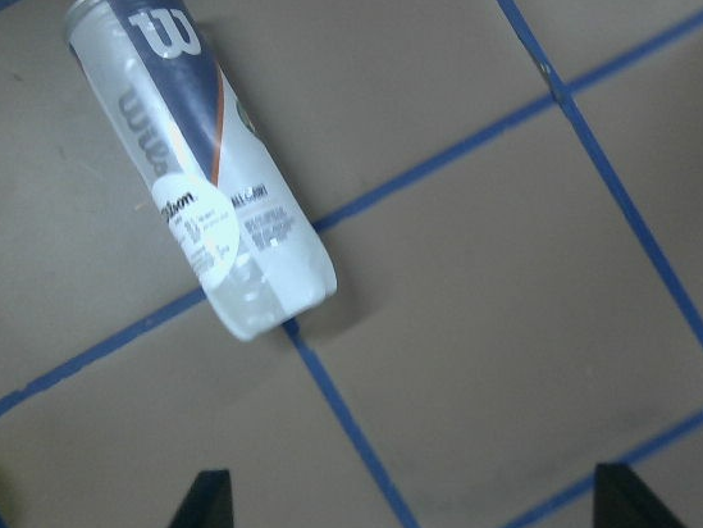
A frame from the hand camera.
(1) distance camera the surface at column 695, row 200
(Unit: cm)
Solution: Approx. 40.2 centimetres
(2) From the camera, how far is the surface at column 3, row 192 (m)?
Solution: Approx. 0.407 metres
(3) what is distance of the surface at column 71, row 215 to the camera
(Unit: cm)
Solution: Approx. 40.6 centimetres
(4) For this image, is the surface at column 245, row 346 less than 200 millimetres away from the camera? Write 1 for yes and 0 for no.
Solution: 0
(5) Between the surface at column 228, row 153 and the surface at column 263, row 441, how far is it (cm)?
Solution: Approx. 19.3 centimetres
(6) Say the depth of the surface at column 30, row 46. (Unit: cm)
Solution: Approx. 40.9 centimetres
